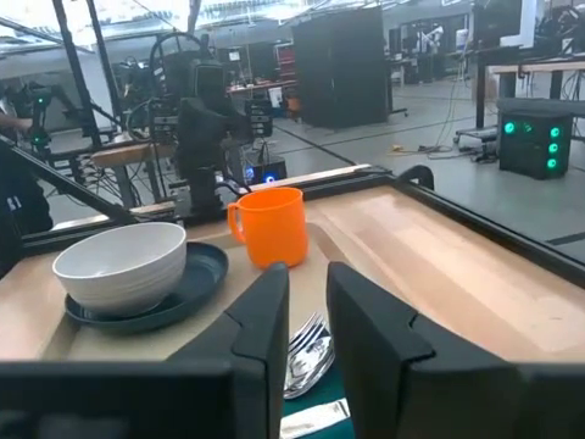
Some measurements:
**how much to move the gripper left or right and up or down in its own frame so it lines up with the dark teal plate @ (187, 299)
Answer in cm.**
left 11.3 centimeters, then down 19.2 centimeters

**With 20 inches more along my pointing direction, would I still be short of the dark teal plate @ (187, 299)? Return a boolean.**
false

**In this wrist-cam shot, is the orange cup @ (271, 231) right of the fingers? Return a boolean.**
false

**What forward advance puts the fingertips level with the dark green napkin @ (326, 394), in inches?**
5.4 inches

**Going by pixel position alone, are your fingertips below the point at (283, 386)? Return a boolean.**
false

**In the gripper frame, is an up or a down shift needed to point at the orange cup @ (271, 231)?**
down

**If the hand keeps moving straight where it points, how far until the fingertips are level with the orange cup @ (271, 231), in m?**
0.359 meters

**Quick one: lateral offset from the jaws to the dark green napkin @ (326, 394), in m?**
right 0.029 meters

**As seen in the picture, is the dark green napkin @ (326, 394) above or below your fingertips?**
below

